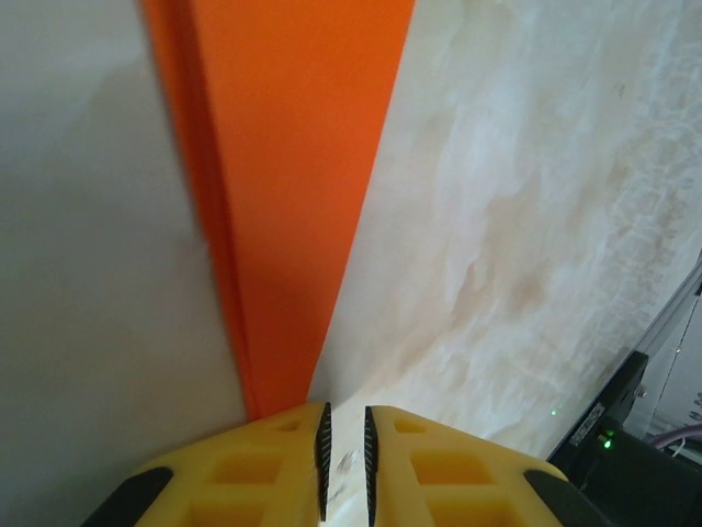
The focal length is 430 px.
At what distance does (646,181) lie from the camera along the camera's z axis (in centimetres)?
20.6

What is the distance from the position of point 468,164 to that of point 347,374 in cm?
5.7

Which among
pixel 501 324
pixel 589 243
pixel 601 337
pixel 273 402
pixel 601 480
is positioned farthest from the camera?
pixel 601 480

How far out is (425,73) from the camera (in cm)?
8.3

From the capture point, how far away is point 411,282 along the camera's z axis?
0.337ft

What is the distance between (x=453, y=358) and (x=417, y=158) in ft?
0.222

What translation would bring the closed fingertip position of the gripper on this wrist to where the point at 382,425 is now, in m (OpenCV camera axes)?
(0.006, -0.005, -0.015)

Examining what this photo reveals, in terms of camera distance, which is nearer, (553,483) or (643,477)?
(553,483)

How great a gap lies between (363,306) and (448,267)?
30 mm

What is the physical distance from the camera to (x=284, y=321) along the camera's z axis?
0.078m

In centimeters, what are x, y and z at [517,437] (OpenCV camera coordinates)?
(8.3, 8.1, 20.4)

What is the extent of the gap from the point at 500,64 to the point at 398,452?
0.281ft

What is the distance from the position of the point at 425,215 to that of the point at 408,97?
0.087ft

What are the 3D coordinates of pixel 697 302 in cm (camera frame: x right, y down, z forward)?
(40.5, 4.0, 48.9)

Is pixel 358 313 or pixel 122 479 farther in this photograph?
pixel 358 313

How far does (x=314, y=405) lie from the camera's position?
0.087 m

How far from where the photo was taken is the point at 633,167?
0.607 ft

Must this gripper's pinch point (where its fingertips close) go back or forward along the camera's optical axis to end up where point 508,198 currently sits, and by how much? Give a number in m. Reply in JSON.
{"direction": "forward", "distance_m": 0.027}

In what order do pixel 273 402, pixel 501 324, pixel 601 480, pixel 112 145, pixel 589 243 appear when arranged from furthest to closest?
1. pixel 601 480
2. pixel 589 243
3. pixel 501 324
4. pixel 273 402
5. pixel 112 145

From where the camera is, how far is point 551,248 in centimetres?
15.4

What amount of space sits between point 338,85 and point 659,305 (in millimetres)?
384

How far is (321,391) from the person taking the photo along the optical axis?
94 mm

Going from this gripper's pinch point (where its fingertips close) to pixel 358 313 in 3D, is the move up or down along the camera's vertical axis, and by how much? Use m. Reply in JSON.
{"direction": "up", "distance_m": 0.024}

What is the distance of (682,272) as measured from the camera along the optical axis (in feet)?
1.205

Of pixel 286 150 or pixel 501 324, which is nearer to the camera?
pixel 286 150

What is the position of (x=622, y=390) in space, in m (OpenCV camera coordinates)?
(0.203, 0.089, 0.310)

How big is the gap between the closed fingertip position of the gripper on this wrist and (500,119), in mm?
81
